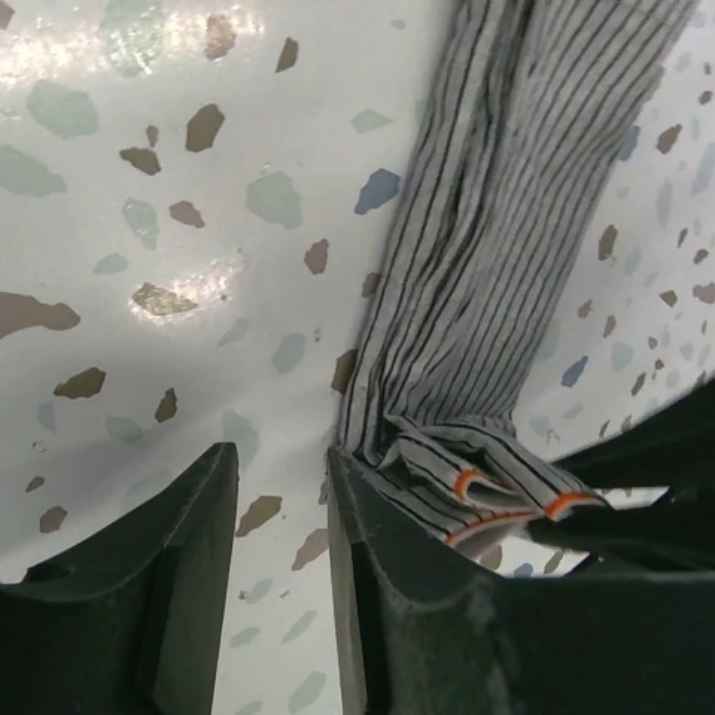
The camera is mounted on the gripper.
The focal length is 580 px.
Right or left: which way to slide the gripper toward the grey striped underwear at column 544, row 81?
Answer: Right
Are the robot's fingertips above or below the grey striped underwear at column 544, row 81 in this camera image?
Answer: Below
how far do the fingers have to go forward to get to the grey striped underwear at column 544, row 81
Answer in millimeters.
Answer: 122 mm
